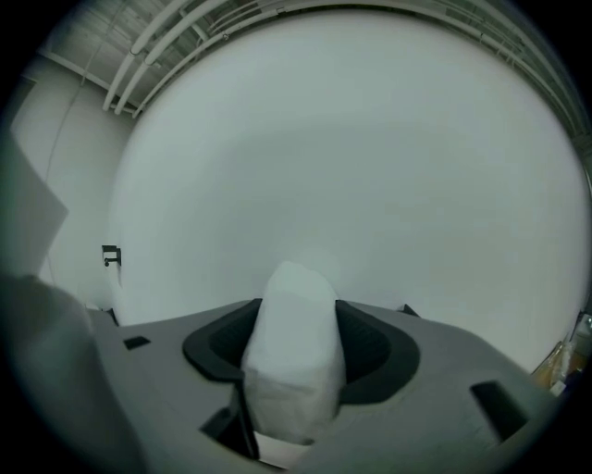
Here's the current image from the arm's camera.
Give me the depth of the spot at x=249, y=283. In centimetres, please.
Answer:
Around 19.7 centimetres
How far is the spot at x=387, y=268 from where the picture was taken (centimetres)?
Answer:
Around 17.0 centimetres
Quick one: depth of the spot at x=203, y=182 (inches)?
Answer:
Around 8.8 inches
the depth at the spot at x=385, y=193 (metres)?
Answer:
Around 0.175 metres
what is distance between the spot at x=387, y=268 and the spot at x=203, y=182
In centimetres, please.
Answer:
Around 33.7 centimetres
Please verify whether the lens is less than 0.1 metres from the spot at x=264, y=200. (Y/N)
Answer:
N
